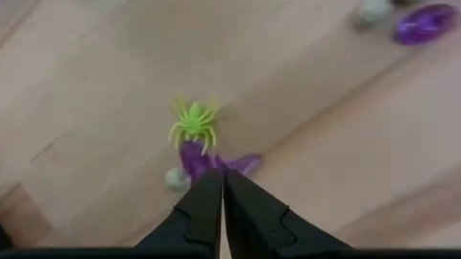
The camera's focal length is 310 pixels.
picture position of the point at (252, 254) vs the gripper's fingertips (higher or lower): Lower
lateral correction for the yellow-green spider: Left 1.0 cm
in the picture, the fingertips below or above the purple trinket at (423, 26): Below
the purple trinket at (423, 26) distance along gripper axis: 5.1 cm
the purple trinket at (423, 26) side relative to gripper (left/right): Right
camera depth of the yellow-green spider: 17.0 cm
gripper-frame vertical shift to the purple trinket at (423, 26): Up 5.1 cm
